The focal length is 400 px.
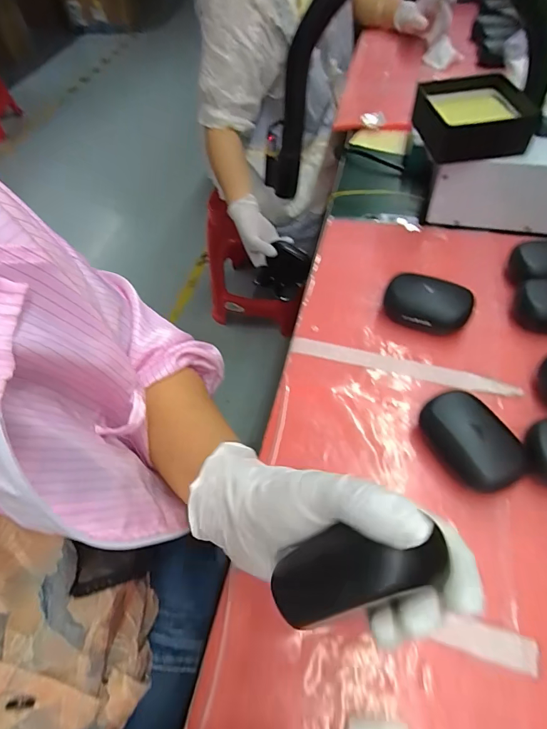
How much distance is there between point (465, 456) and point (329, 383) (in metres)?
0.13

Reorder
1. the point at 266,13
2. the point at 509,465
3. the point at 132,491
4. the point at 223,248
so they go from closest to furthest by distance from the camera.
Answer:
1. the point at 132,491
2. the point at 509,465
3. the point at 266,13
4. the point at 223,248

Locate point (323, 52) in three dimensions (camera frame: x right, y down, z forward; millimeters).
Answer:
(113, -702, 908)

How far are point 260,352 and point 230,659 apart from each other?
44.32 inches

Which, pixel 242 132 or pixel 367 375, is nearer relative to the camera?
pixel 367 375

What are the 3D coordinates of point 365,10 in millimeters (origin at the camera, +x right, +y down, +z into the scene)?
(229, -884, 1012)

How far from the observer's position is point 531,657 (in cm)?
25.3

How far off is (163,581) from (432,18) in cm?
104.4

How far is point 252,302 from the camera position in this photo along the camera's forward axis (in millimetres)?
1327

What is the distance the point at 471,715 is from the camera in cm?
24.0

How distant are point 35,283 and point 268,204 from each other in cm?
88.7

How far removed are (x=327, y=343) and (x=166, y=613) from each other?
284mm

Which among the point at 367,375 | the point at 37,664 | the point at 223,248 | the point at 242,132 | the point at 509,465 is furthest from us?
the point at 223,248

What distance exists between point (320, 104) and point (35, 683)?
3.547 ft

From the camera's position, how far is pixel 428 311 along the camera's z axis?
1.293 ft

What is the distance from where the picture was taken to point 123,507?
0.22m

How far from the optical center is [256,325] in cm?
140.9

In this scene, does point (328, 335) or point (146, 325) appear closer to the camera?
point (146, 325)

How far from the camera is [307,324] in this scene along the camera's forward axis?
0.43m

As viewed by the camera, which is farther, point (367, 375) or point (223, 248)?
point (223, 248)

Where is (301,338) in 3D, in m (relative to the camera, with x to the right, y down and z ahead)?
(0.030, -0.027, 0.422)

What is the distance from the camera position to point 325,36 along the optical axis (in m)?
0.91

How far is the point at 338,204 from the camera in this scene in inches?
22.75
